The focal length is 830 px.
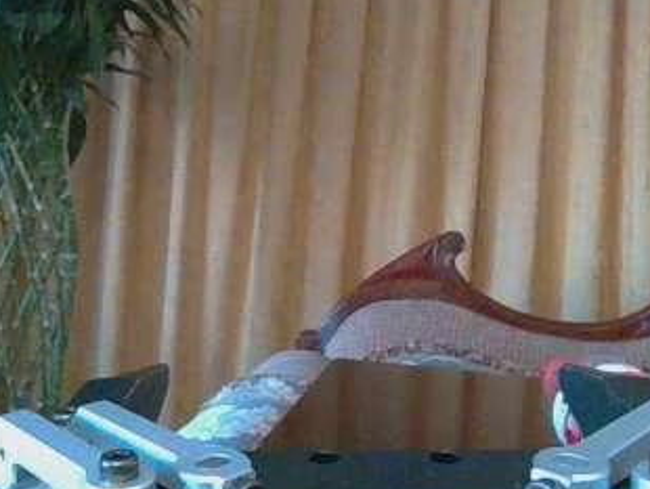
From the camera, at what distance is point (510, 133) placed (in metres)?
2.387

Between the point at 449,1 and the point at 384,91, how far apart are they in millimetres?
327

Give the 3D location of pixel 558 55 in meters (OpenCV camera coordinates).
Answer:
(0.680, -0.549, 2.361)

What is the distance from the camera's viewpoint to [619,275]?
236.8cm

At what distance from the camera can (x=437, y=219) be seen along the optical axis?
242.5 centimetres

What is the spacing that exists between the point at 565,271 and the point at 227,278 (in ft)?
3.295

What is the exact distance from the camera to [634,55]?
2.326 meters

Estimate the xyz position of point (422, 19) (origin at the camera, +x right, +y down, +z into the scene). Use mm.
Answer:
(291, -668, 2411)

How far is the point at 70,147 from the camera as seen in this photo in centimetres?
208.9

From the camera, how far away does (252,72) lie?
8.166 feet

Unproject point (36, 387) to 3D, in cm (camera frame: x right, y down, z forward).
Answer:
(-70.3, 34.6, 203.8)

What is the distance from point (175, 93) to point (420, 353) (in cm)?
125.6

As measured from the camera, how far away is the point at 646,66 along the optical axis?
7.608 feet

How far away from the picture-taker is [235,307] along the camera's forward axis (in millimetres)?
2547

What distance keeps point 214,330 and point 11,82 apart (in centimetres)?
100.5

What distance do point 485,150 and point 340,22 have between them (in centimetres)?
57.8

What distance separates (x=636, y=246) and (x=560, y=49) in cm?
60.5

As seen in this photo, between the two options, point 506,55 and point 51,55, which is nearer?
point 51,55

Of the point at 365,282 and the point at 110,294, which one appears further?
the point at 110,294

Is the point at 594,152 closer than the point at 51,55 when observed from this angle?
No

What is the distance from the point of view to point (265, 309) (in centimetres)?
251.8
